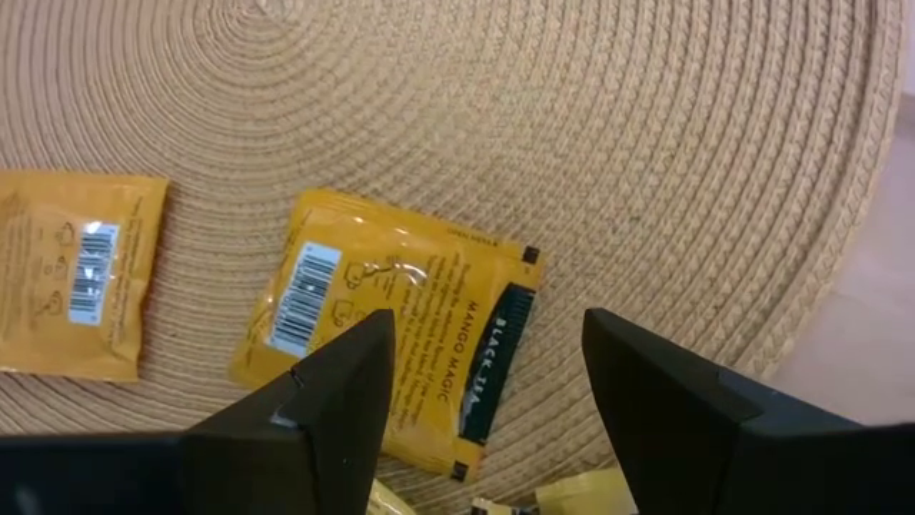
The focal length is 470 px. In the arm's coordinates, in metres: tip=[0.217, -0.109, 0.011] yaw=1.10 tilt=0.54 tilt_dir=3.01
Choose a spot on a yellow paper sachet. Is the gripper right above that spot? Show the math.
Yellow paper sachet: pixel (376, 256)
Going straight down, the gripper lands at: (505, 334)
Offset right in the image ~ -0.034 m
Offset up in the image ~ 0.021 m
Image right, in the arm's axes = (cos(yaw), sin(yaw)) = (cos(1.10), sin(1.10)) = (0.454, 0.891)
Image up, in the arm's axes = (-sin(yaw), cos(yaw)) = (-0.891, 0.454)
Move = offset right * image right + offset up * image up = -0.034 * (0.454, 0.891) + 0.021 * (-0.891, 0.454) = (-0.034, -0.021) m
Target = tip + move = (0.217, -0.109) + (-0.034, -0.021) = (0.183, -0.130) m
Distance to move = sqrt((-0.034)**2 + (-0.021)**2) = 0.040 m
Lined up (within 0.02 m)? 0.040 >= 0.02, so no
